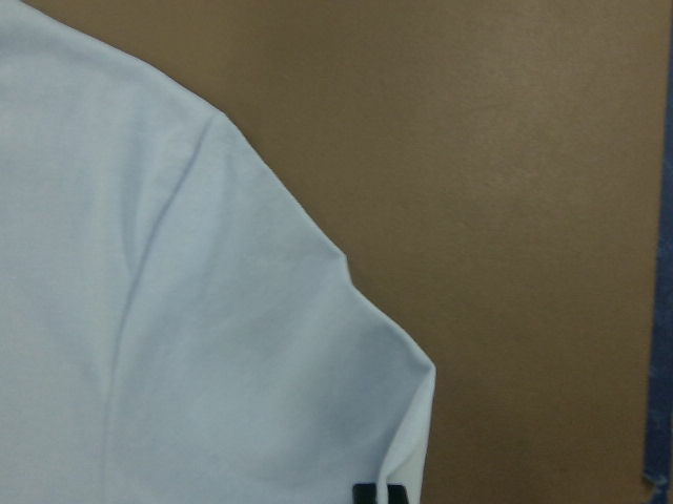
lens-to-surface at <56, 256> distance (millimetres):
243
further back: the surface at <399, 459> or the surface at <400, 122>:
surface at <400, 122>
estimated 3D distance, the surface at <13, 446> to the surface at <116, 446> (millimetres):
50
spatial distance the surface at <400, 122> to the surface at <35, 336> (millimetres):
206
